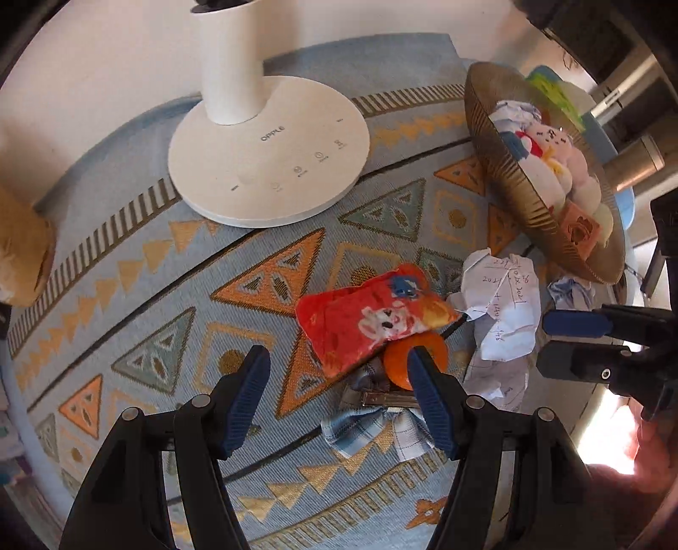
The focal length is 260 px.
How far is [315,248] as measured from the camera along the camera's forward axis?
170 millimetres

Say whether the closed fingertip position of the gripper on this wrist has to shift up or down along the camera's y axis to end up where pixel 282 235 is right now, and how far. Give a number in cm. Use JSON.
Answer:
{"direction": "up", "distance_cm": 6.5}

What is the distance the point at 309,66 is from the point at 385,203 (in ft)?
0.602

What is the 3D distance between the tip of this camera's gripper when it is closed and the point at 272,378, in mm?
49

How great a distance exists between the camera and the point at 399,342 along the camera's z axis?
0.458 ft

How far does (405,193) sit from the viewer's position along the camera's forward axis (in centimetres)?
19.1

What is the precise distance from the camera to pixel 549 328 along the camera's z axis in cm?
13.9

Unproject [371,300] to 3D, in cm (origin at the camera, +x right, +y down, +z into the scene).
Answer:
(1.9, 1.0, 13.8)

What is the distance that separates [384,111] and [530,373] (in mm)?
283

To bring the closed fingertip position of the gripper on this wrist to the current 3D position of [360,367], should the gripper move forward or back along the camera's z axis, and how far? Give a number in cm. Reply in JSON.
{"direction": "forward", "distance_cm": 2.3}

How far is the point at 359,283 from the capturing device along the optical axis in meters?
0.170

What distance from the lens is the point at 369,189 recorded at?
7.34 inches

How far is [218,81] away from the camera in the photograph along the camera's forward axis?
12.1 cm

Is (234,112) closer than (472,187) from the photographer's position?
Yes

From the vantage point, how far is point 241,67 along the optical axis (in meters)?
0.118

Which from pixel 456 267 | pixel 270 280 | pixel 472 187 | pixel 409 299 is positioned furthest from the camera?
pixel 472 187

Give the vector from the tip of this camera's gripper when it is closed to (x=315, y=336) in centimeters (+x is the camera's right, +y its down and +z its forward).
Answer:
(-1.1, -0.6, 0.6)

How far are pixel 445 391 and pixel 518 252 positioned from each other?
0.192 m

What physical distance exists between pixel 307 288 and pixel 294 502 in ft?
0.497

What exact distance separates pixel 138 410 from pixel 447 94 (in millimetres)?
388

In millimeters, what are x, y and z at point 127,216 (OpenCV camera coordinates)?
(-163, -51, 151)

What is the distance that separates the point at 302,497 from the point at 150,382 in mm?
129

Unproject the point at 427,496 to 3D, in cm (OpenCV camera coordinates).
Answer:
(7.1, 16.8, 14.2)

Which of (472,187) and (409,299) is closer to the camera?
(409,299)

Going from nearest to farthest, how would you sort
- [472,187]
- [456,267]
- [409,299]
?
[409,299] → [456,267] → [472,187]

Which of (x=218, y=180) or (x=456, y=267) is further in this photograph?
(x=456, y=267)

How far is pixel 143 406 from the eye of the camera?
0.416ft
